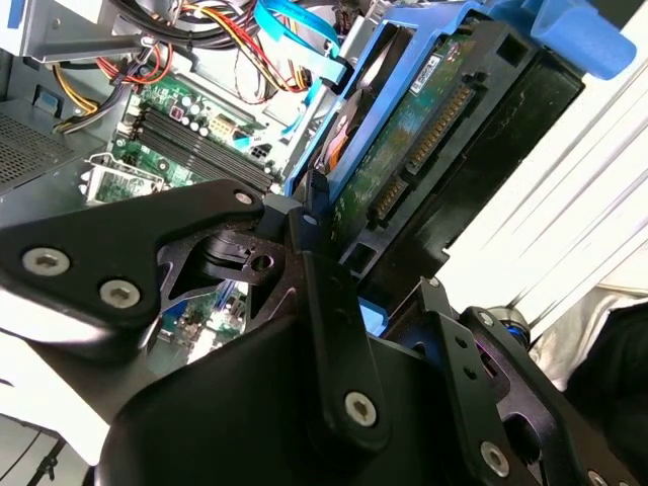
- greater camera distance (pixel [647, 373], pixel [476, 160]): Pixel [647, 373]
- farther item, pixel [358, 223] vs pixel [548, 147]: Pixel [548, 147]
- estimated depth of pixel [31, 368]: 6.4 cm
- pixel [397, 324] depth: 12.6 cm
